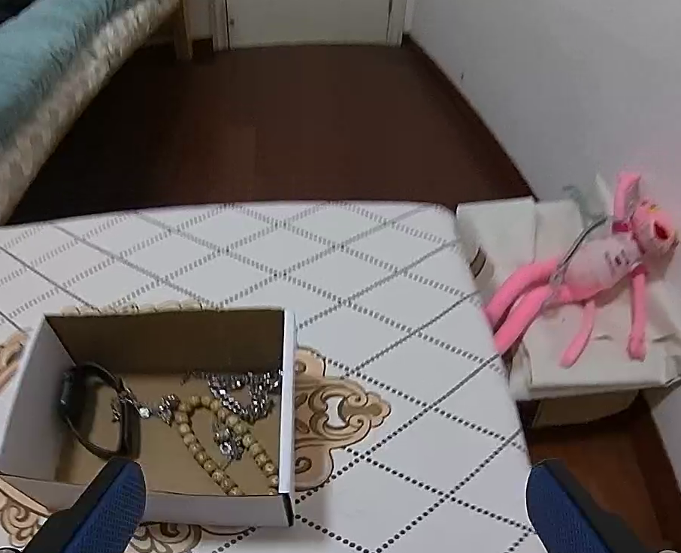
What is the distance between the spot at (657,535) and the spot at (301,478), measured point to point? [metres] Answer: Somewhere around 0.777 m.
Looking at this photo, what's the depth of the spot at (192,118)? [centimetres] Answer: Approximately 154.0 cm.
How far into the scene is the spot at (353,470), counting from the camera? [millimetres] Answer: 283 mm or so.
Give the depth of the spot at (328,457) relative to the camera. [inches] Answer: The depth is 11.4 in.
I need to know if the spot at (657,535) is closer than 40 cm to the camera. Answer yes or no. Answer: no
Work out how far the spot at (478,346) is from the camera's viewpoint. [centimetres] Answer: Approximately 35.8 cm.
